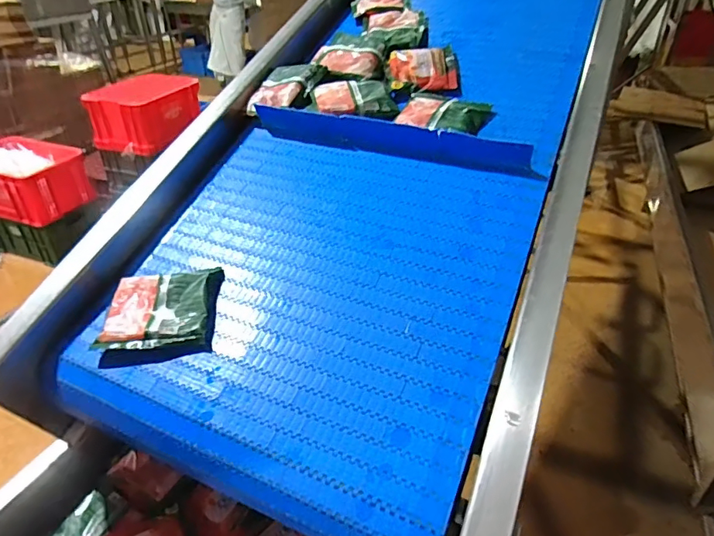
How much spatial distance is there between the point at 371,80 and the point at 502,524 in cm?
76.2

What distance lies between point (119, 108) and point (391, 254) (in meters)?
2.397

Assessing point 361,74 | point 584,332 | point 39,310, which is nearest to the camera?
point 39,310

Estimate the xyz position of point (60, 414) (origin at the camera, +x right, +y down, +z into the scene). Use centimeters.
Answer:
(-41.4, 20.4, 67.5)

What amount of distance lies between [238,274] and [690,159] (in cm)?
226.5

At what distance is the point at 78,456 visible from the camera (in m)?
0.808

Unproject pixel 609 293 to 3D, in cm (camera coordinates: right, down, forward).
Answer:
(128.2, 13.2, 245.6)

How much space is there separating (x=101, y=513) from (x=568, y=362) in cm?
184.2

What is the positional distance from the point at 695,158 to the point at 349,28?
1.838 meters

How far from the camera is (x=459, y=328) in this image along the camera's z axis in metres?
0.586

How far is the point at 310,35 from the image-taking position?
1215mm

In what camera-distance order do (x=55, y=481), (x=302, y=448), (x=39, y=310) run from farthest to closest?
(x=55, y=481)
(x=39, y=310)
(x=302, y=448)

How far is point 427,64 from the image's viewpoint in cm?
90.7

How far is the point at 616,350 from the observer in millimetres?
2240

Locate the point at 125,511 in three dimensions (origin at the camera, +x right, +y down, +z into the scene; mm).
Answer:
(-356, 374, 744)

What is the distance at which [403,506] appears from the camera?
1.536 ft

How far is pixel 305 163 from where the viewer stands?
82.5cm

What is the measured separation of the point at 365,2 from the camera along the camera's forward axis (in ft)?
3.690

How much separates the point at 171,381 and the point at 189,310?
9.5 cm

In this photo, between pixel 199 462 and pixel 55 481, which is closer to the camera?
pixel 199 462

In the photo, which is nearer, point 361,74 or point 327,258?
point 327,258

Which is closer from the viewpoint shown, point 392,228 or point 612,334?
point 392,228

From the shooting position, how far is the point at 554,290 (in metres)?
0.540
